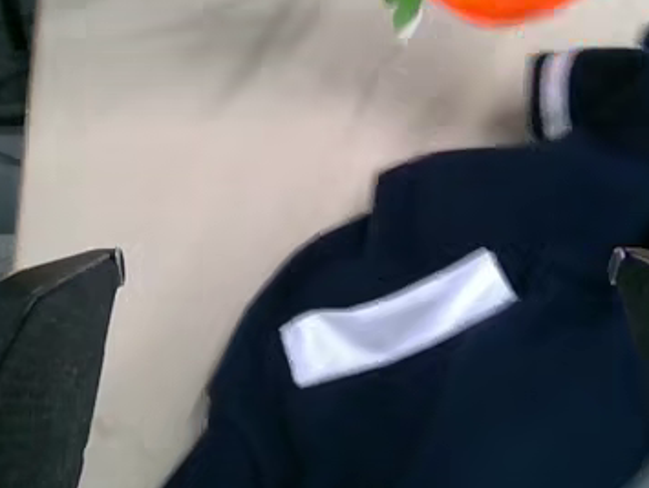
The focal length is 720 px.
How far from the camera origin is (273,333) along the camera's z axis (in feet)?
0.872

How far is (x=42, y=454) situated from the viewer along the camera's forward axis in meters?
0.074

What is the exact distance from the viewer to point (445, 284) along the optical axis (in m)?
0.280

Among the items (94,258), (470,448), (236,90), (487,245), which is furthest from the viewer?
(236,90)

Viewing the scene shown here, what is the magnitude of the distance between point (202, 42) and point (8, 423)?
0.381 m

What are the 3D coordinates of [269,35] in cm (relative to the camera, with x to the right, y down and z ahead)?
(-3.3, -12.5, 42.8)

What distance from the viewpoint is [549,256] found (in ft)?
0.945

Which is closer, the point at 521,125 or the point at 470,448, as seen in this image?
the point at 470,448

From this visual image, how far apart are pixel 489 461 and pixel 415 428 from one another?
1.09 inches

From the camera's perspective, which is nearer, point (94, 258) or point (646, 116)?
point (94, 258)

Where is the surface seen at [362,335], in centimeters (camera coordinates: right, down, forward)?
(1.4, 3.4, 27.0)

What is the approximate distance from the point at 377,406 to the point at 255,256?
0.335 feet

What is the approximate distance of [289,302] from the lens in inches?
10.87

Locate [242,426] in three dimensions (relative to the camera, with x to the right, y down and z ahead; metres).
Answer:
(-0.027, 0.061, 0.242)

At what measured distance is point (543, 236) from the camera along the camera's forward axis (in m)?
0.291

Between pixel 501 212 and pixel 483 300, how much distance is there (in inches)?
1.56

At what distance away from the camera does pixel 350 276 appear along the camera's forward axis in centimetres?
28.3

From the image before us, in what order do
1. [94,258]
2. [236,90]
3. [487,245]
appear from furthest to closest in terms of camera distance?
[236,90]
[487,245]
[94,258]

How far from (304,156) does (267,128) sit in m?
0.028

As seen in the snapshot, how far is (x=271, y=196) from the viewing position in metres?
0.345

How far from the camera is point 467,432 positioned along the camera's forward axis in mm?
224

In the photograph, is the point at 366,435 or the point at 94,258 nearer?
the point at 94,258

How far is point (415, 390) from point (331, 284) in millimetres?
54
